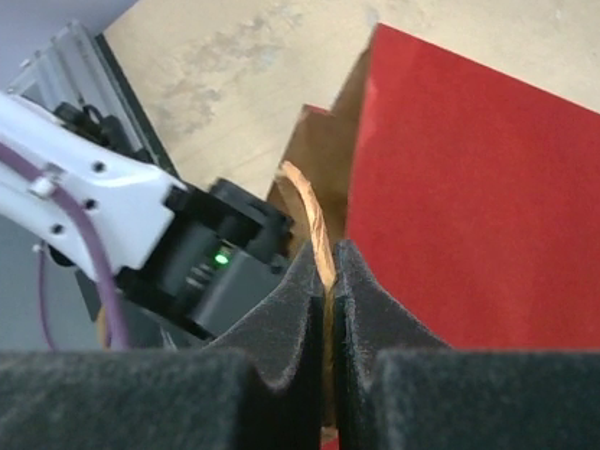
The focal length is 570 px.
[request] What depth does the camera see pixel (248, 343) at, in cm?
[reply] The camera is 8.2 centimeters from pixel (248, 343).
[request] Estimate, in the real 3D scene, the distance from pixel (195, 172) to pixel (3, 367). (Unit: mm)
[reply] I'd say 569 millimeters.
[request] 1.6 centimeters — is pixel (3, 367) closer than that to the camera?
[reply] Nope.
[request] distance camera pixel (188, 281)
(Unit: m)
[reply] 0.281 meters from the camera.
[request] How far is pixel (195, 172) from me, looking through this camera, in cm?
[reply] It's about 59.4 centimeters away.
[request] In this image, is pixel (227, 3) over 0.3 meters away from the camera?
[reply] Yep.
